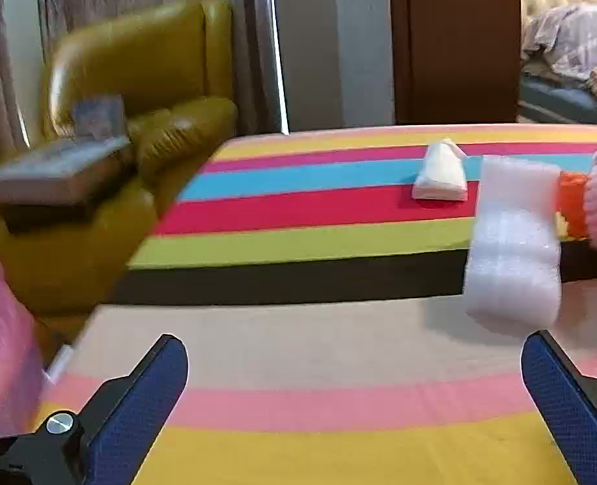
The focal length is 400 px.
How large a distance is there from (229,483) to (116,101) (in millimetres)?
1312

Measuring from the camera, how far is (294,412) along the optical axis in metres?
0.166

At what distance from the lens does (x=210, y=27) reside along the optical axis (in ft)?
4.336

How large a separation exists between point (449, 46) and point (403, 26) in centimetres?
9.8

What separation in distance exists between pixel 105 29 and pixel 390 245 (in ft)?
5.114

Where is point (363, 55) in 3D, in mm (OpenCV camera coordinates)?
(163, -502, 985)

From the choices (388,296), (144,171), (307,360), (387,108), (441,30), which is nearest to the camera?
(307,360)

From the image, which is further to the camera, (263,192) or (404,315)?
(263,192)

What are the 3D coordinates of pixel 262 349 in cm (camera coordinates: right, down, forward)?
(-1.9, 5.5, 20.2)

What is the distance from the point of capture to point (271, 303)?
0.233 meters

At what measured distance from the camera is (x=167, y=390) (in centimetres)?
10.0

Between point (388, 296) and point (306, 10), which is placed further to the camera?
point (306, 10)

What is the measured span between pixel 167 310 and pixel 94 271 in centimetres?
75.3

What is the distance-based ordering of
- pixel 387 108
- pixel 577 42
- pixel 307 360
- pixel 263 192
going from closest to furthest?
pixel 307 360
pixel 263 192
pixel 387 108
pixel 577 42

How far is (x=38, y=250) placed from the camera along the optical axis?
0.866 m

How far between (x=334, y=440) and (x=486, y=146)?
14.45 inches

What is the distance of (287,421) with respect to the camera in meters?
0.162

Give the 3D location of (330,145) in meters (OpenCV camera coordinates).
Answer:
(0.036, -0.113, 0.457)

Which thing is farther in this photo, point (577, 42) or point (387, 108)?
point (577, 42)

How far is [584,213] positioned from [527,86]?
1.629 metres

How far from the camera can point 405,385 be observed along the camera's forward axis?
0.168 metres

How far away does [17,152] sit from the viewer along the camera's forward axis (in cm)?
113.5

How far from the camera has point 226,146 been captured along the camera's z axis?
0.514m
